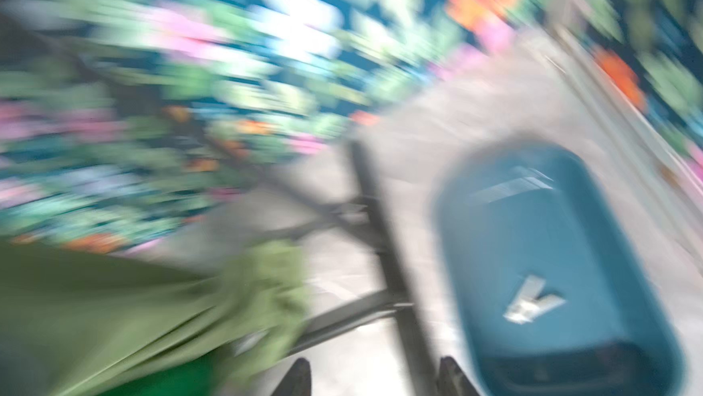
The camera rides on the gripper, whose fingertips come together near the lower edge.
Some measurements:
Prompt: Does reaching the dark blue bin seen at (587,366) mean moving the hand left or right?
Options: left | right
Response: right

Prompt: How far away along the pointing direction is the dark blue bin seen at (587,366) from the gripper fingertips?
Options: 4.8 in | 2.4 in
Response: 4.8 in

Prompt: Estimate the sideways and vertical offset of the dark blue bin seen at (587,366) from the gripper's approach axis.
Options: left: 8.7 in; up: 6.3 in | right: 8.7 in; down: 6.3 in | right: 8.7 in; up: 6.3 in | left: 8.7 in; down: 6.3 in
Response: right: 8.7 in; down: 6.3 in

